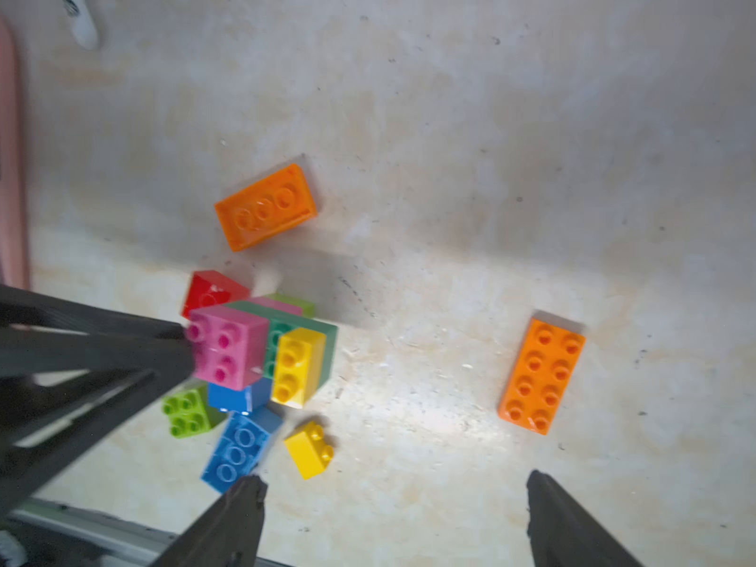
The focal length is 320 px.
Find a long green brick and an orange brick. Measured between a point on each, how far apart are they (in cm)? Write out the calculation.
Long green brick: pixel (278, 315), depth ≈ 17.3 cm
Orange brick: pixel (552, 347), depth ≈ 19.3 cm
Offset across the image ≈ 16.0 cm
Depth offset = 19.3 - 17.3 = 2.0 cm
Straight-line distance = √(offset across the image² + depth offset²) = √(16.0² + 2.0²) = 16.1 cm
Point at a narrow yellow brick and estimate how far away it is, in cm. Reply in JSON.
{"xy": [300, 349], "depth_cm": 14.7}
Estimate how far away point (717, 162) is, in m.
0.174
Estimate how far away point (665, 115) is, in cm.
17.5
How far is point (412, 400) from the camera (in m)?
0.222
